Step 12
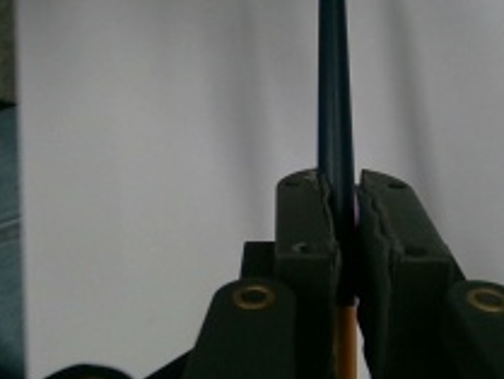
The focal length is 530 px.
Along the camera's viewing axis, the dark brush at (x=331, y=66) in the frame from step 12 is 9 centimetres out.
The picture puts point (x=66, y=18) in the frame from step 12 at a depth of 23 centimetres.
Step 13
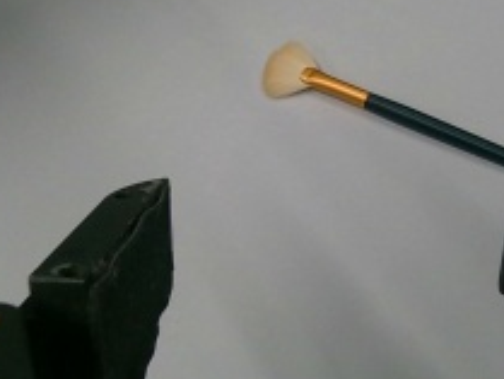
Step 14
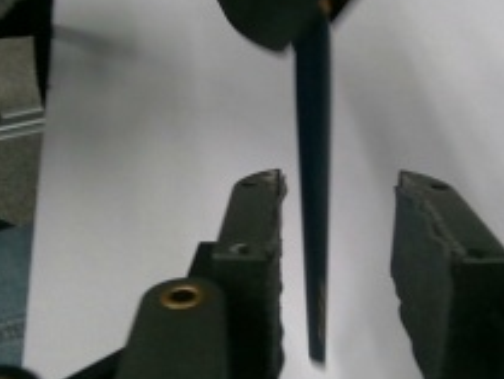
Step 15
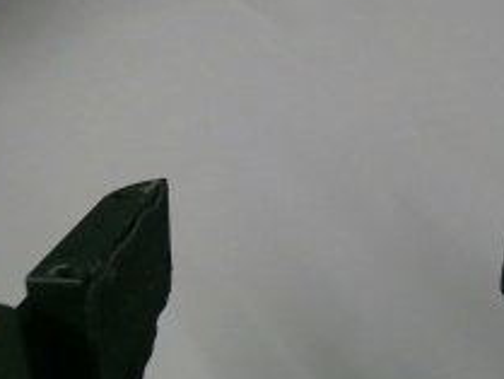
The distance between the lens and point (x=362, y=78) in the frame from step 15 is 27 centimetres.
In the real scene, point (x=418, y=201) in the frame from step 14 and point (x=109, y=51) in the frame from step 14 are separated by 25 centimetres, point to point.
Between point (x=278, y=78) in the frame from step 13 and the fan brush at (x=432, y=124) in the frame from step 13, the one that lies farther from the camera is point (x=278, y=78) in the frame from step 13.
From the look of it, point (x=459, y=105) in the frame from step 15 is 24 centimetres from the camera.
